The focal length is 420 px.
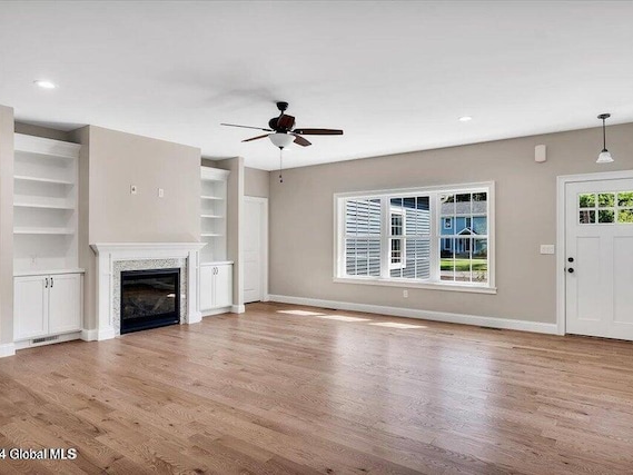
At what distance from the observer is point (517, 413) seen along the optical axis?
299 cm

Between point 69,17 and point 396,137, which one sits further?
point 396,137

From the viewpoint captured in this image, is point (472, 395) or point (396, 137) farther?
point (396, 137)

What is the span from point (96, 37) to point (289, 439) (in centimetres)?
301

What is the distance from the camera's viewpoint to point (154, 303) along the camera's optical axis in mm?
6006

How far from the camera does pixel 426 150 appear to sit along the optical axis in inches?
260

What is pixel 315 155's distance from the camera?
7.00m

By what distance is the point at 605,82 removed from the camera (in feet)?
12.4

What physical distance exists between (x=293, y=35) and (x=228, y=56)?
62cm

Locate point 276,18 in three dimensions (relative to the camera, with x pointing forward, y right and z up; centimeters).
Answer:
(270, -26, 141)

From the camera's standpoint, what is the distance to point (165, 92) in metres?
4.09

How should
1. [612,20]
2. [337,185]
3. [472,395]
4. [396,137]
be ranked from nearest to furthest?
[612,20]
[472,395]
[396,137]
[337,185]

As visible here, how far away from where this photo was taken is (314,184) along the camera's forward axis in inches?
312

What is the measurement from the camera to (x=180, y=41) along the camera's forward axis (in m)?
3.02

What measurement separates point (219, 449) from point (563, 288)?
485 cm

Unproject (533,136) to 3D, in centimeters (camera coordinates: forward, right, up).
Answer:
(566, 293, 137)

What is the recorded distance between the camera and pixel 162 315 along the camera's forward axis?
6.08m

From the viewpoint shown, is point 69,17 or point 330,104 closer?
point 69,17

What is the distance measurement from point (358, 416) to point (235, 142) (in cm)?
443

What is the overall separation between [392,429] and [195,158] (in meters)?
5.11

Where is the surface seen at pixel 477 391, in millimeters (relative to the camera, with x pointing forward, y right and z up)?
(3452, 1329, -1264)

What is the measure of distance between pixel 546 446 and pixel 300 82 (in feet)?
10.9

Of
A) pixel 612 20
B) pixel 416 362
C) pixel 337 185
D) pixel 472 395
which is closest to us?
pixel 612 20
